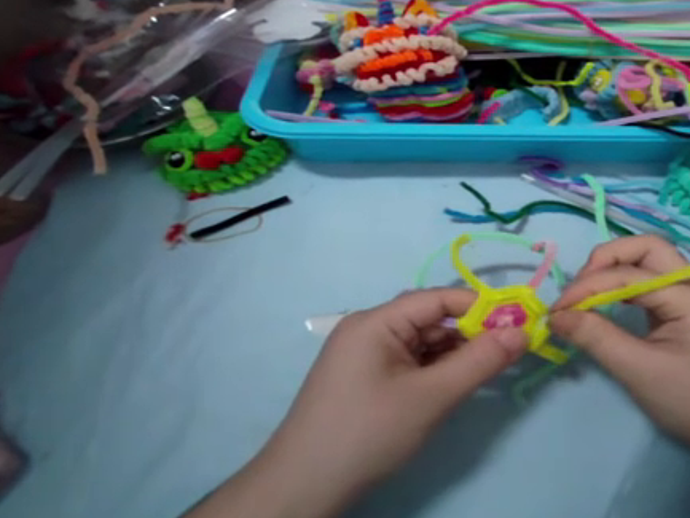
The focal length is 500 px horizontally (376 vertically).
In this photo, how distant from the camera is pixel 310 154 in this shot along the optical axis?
0.412 meters

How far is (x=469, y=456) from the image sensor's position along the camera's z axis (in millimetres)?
301

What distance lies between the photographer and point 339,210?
38.2cm

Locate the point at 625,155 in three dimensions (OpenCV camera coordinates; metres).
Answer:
(0.209, -0.096, 0.338)

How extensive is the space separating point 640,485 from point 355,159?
323 mm

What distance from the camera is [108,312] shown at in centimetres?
38.2

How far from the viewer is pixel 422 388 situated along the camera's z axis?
0.232 metres

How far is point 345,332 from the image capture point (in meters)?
0.252

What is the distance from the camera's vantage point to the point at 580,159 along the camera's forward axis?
0.355 metres

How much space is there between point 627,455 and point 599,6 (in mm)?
382

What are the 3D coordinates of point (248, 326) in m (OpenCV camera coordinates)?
(-0.051, 0.047, 0.363)

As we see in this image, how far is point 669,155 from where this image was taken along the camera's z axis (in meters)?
0.323

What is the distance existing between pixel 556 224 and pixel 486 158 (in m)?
0.089

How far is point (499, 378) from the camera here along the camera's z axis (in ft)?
1.048

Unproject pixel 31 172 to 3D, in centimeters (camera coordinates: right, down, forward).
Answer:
(-18.0, -7.6, 36.6)

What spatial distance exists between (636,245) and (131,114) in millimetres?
390
